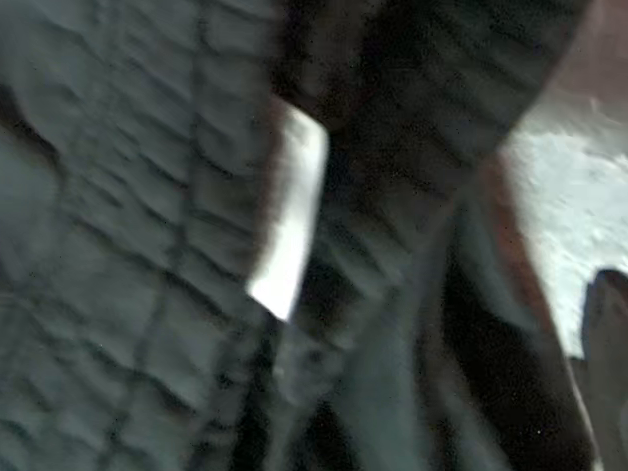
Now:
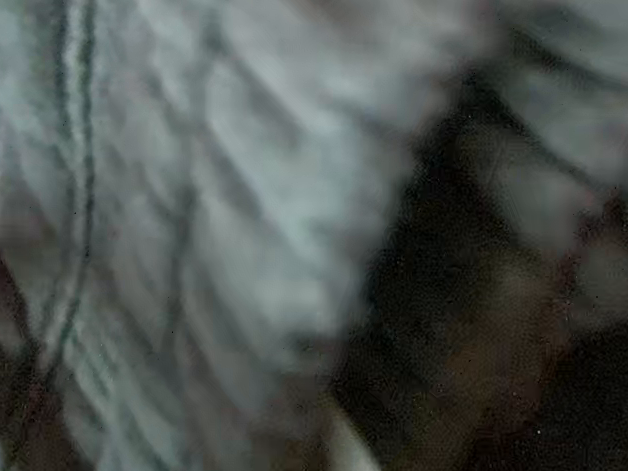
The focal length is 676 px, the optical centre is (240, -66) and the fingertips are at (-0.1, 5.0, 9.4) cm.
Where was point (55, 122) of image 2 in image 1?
[88, 12]
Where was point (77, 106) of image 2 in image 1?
out of view
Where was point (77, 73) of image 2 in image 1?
out of view
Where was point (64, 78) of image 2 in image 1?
out of view
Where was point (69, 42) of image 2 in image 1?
out of view
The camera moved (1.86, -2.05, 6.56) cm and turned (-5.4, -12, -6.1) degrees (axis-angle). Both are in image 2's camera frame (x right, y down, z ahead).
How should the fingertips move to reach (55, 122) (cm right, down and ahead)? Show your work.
Match in image 1: (88, 12)
Lens distortion: small
Corrected for the turn = (88, 12) rotated by (5.4, 12, 6.1) degrees = (229, -62)
Disparity in y = -62 − 122 = -184 px
Pixels from centre = -62 − (-66) = 4 px
Depth = (focal length × move down − pixels from centre × move ahead) ÷ disparity = (676 × (-2.05) − 4 × 6.56) ÷ (-184) = (-1385.8 − 26.24) ÷ (-184) = -1412.04 ÷ (-184) = 7.7 cm
Right of the camera = (x − centre x) × depth ÷ focal length = (55 − 240) × 7.7 ÷ 676 = -2.1 cm
Down from the camera = (y − centre y) × depth ÷ focal length = (122 − (-66)) × 7.7 ÷ 676 = 2.1 cm
From the fingertips = (right, down, depth) − fingertips = (-2.1, 2.1, 7.7) − (-0.1, 5.0, 9.4) = (-2.0, -2.9, -1.7) cm
Is that point where the fingertips would close? no
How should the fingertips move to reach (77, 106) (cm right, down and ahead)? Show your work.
Match in image 1: out of view, so can't triangulate
Depth by eye ≈ 7.6 cm
Right of the camera = (x − centre x) × depth ÷ focal length = (77 − 240) × 7.6 ÷ 676 = -1.8 cm
Down from the camera = (y − centre y) × depth ÷ focal length = (106 − (-66)) × 7.6 ÷ 676 = 1.9 cm
From the fingertips = (right, down, depth) − fingertips = (-1.8, 1.9, 7.6) − (-0.1, 5.0, 9.4) = (-1.7, -3.1, -1.8) cm
Is that point where the fingertips would close? no
